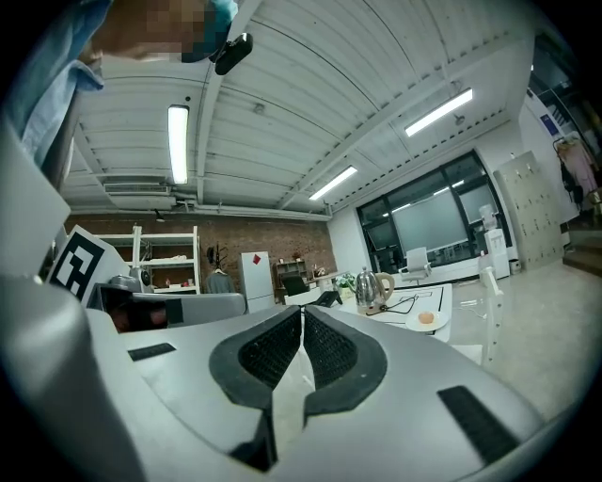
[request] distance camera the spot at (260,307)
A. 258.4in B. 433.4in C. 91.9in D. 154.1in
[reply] C
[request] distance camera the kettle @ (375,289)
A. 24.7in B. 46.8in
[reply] A
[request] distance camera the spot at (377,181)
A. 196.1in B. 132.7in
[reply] B
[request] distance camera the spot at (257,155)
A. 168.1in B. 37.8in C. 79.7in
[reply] C
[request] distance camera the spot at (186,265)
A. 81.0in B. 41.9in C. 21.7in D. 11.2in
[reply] A
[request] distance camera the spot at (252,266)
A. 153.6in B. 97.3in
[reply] B
